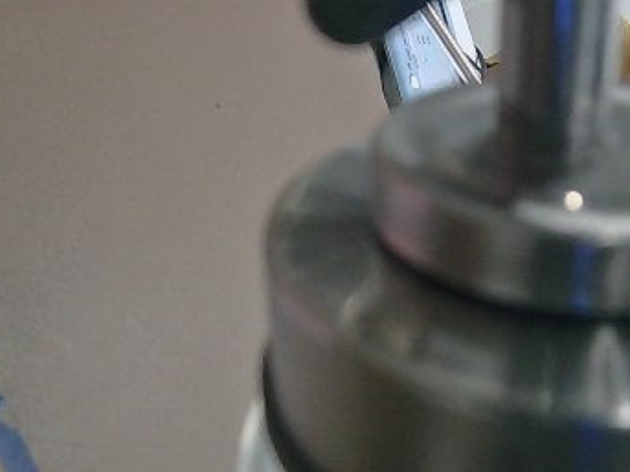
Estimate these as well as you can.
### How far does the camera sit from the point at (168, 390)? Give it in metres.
around 0.348 metres

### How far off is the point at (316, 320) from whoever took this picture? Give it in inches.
around 8.3 inches

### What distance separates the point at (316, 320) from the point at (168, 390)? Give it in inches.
around 6.1 inches

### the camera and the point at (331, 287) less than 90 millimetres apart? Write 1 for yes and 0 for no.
0

